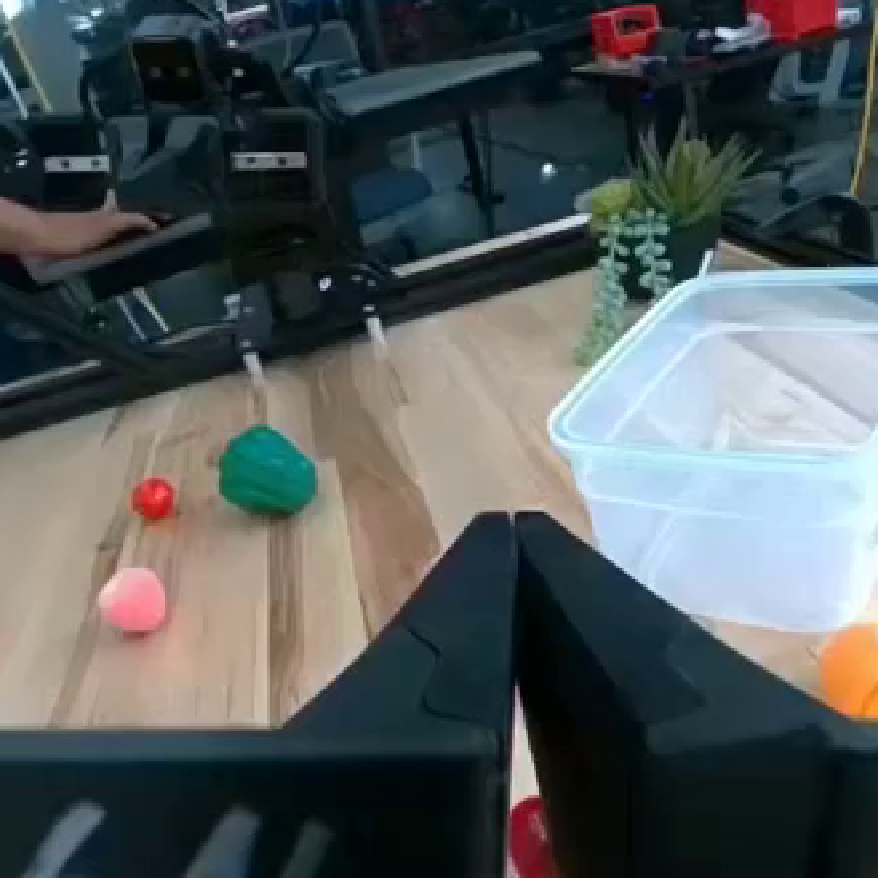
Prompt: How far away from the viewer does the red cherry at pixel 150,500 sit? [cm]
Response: 51.4 cm

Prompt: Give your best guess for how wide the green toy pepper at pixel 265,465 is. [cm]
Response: 5.2 cm

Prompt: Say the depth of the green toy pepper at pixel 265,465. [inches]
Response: 18.9 in

